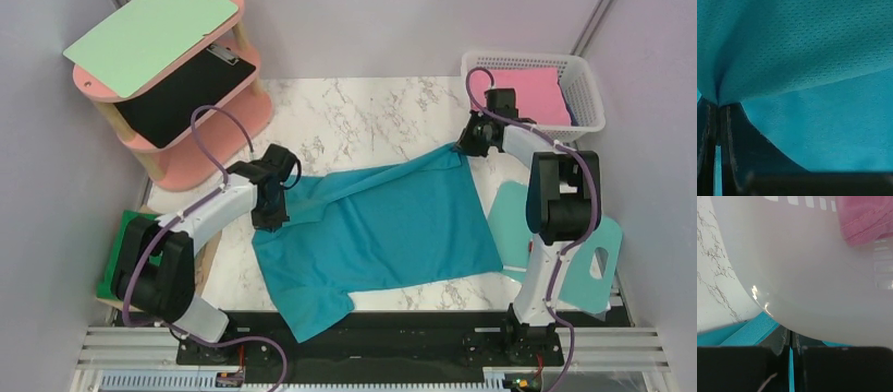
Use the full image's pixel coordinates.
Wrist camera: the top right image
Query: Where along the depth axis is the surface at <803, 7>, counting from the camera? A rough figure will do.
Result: 13 centimeters
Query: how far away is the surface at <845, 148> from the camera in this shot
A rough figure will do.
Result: 22 centimeters
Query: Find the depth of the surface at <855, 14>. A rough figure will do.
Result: 14 centimeters
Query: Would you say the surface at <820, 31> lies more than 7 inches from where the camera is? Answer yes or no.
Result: no
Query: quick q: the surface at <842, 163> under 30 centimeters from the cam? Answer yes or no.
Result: yes
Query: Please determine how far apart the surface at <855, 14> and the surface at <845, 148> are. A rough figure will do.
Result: 10 centimeters
